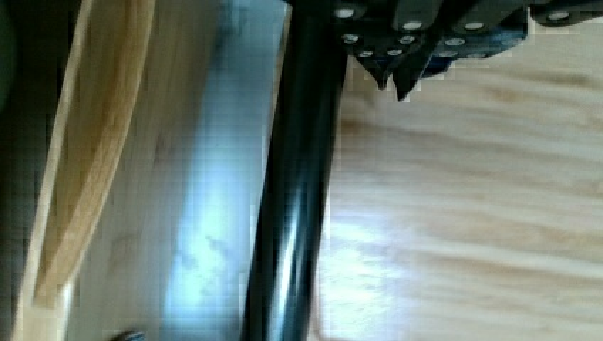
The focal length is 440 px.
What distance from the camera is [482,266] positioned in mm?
213

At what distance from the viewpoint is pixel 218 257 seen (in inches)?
8.03

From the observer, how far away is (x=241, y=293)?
20.4 centimetres

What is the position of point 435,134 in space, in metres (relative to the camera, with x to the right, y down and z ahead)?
(0.063, -0.016, 0.217)

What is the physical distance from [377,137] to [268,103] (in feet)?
0.18

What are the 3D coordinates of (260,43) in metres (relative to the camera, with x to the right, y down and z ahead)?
(-0.023, -0.059, 0.212)

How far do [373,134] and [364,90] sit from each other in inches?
0.88

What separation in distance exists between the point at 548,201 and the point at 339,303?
115 millimetres

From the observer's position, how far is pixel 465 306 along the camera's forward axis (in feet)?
0.69

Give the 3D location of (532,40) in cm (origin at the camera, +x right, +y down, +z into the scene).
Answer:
(11.4, -6.4, 22.3)

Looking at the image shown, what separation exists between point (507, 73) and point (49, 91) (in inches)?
8.65

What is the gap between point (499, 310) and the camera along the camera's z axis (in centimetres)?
21.1

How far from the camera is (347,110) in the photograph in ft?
0.71

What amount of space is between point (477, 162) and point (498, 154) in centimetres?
1.2

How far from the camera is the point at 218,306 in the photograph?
0.664 ft

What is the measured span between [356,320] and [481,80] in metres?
0.13

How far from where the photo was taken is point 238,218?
0.21 metres

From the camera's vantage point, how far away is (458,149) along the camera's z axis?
217 mm
